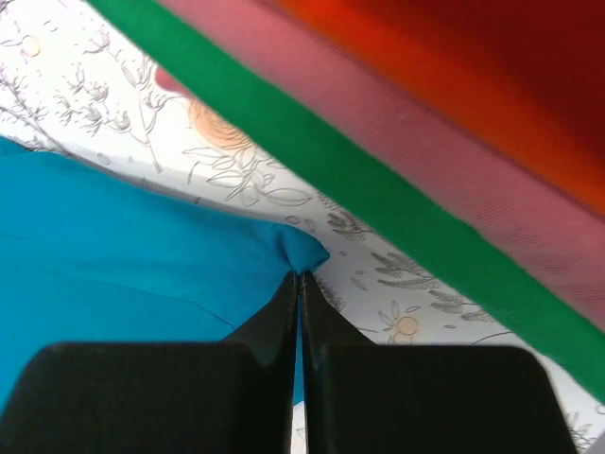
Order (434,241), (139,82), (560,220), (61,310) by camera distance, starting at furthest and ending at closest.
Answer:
(61,310), (139,82), (434,241), (560,220)

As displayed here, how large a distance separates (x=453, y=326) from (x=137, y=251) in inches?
6.32

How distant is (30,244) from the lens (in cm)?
18.9

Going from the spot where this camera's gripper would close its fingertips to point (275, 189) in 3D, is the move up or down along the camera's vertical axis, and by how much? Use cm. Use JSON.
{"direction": "up", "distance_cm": 3.9}

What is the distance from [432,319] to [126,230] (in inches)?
6.17

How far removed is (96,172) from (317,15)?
0.510 feet

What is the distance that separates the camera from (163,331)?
19.2cm

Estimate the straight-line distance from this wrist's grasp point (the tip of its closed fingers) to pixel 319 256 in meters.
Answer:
0.028

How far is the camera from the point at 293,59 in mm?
77

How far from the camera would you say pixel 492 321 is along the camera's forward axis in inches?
7.16

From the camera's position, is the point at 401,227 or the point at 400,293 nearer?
the point at 401,227

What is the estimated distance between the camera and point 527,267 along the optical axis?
8.7cm

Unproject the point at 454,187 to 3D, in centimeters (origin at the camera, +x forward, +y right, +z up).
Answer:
(7.9, 3.2, 0.9)

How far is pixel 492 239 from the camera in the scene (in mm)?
86

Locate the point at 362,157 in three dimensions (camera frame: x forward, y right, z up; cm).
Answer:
(10.0, 1.6, 2.0)

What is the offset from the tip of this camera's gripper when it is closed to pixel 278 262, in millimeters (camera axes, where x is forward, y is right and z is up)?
(23, -10, 5)

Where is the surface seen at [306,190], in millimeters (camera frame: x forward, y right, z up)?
(175, 2, 19)

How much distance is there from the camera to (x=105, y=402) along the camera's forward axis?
3.1 cm

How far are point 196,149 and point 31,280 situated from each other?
115 millimetres

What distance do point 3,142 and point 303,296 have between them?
17.4 centimetres

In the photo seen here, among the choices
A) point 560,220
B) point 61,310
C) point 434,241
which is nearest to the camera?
point 560,220

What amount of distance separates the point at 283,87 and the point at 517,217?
0.058m

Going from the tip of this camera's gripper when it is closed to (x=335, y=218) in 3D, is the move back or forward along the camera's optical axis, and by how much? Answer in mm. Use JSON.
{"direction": "forward", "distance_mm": 27}

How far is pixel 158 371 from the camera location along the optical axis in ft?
0.106

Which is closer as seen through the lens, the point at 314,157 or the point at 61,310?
the point at 314,157

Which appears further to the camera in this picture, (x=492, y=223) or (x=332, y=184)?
(x=332, y=184)

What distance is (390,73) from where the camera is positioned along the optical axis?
0.062 meters
